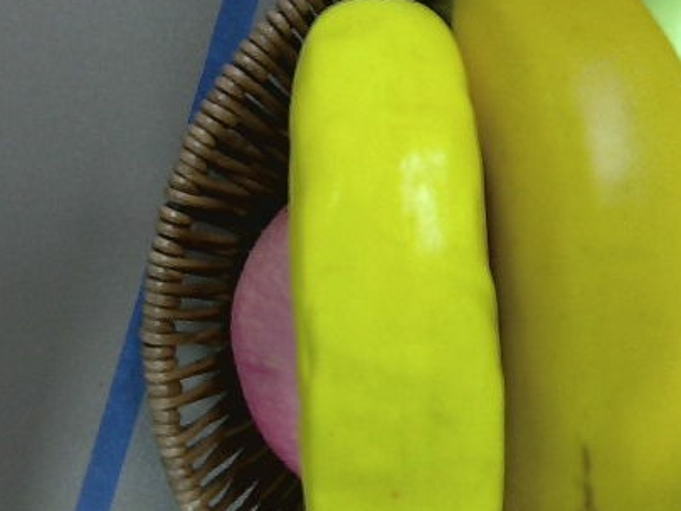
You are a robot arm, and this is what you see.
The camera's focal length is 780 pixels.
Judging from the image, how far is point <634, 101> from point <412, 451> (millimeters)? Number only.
69

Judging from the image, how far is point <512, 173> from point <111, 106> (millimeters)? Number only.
132

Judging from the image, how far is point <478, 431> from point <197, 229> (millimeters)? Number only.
95

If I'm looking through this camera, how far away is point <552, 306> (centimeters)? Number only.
13.3

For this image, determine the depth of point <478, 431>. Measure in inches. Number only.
5.3

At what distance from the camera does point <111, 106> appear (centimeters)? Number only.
22.1

